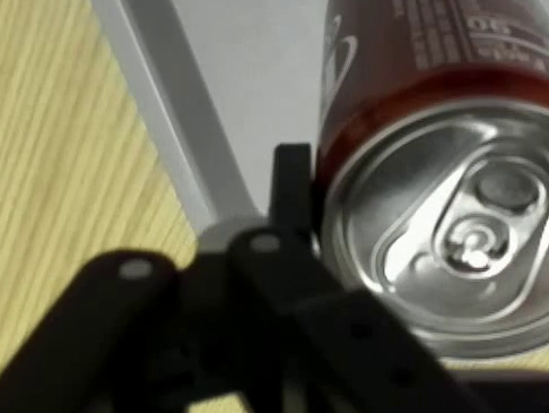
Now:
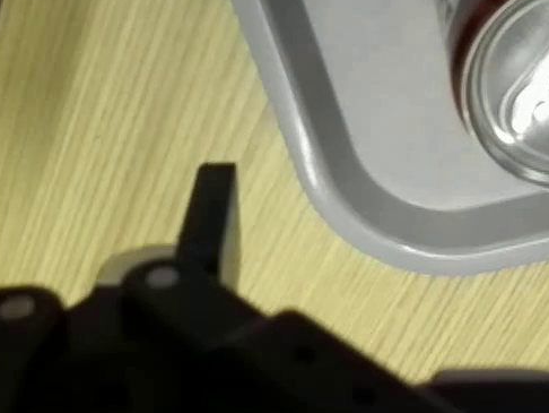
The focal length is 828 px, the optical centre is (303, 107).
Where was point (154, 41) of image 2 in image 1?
[45, 87]
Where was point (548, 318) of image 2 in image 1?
hidden
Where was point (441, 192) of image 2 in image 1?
hidden
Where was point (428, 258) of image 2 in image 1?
hidden
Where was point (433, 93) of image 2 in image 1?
hidden
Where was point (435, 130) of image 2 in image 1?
hidden
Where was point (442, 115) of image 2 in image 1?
hidden
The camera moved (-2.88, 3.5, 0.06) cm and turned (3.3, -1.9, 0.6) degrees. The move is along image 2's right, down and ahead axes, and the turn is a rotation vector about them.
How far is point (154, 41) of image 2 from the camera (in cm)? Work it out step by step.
Match in image 1: (45, 87)
Lens distortion: small
Corrected for the turn = (45, 87) rotated by (-3.3, 1.9, -0.6) degrees = (75, 137)
Parallax in y = 137 - 41 = 96 px
Pixels from centre = 137 - 107 = 30 px
Depth = (focal length * move down - pixels from centre * move ahead) / parallax = (828 * 3.5 - 30 * 0.06) / 96 = (2898 - 1.8) / 96 = 2896.2 / 96 = 30.2 cm
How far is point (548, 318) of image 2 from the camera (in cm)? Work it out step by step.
Match in image 1: hidden, so can't triangulate
Depth: about 33.4 cm
